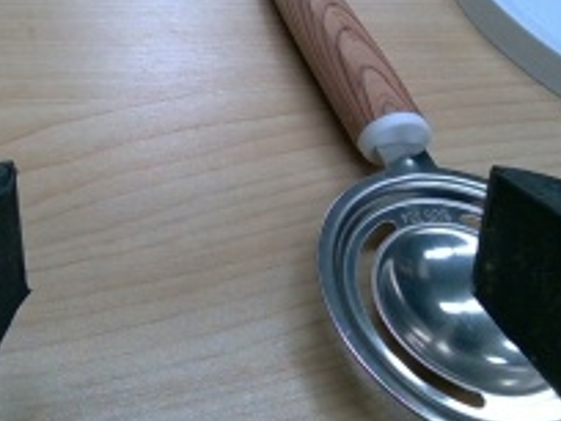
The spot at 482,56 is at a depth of 23.2 cm.
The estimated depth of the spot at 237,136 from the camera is 17.3 cm.
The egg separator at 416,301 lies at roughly 13.6 cm from the camera.
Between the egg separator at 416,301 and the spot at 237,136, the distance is 6.9 cm.
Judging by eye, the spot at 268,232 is 15.3 cm from the camera.
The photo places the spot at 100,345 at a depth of 12.2 cm.
